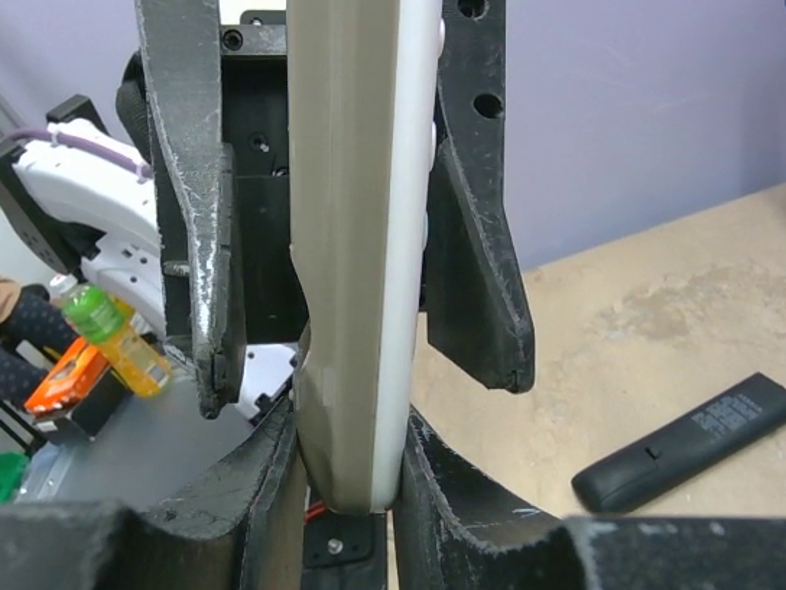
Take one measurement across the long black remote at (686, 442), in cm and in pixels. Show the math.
Real size ≈ 4.3 cm
Endpoints: (675, 421), (702, 470)
Apparent size = √((702 - 675)² + (470 - 421)²) = 56 px
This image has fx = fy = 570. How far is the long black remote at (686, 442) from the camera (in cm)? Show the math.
Depth = focal length × real size / apparent size = 570 × 4.3 / 56 = 43.8 cm
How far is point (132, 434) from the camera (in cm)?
82.4
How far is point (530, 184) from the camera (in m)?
0.680
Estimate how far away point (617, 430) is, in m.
0.498
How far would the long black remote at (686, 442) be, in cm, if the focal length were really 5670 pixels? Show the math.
Depth = focal length × real size / apparent size = 5670 × 4.3 / 56 = 435.4 cm
